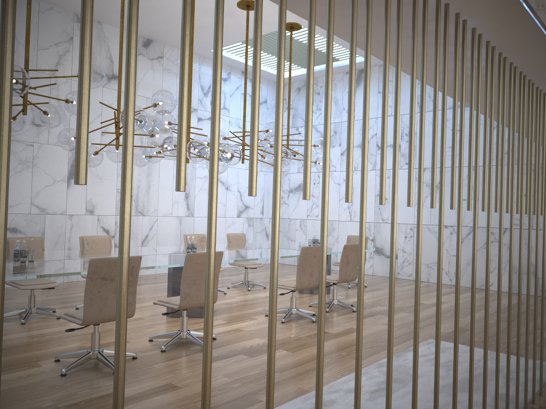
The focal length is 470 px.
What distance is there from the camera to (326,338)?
5375 mm

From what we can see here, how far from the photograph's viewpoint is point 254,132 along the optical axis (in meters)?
1.27

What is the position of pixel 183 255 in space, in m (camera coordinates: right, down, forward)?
(-1.14, 0.65, 6.02)

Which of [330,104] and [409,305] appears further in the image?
[409,305]

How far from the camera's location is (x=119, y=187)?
375 inches

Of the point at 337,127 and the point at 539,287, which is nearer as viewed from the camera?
the point at 539,287

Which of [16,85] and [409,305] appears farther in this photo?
[409,305]

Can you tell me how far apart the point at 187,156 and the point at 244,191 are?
6.42m

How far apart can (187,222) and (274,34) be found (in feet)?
14.8

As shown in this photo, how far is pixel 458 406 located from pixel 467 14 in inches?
108

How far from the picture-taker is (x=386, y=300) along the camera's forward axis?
7.97 meters

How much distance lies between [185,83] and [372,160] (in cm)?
1057

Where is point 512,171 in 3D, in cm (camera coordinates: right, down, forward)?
(159, -22, 315)

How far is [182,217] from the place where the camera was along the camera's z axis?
10.7 metres

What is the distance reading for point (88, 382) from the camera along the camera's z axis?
3826 mm

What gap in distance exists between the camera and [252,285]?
9039 mm

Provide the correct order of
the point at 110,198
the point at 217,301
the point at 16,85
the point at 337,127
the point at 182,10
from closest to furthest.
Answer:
1. the point at 182,10
2. the point at 16,85
3. the point at 217,301
4. the point at 110,198
5. the point at 337,127

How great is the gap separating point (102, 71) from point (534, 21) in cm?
417

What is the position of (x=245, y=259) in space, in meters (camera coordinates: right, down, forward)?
(-0.34, 0.67, 5.81)

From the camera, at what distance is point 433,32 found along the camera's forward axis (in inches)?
108

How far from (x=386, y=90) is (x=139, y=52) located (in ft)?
29.7

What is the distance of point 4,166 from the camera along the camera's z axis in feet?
2.64

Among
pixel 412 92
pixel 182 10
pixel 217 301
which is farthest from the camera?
pixel 217 301
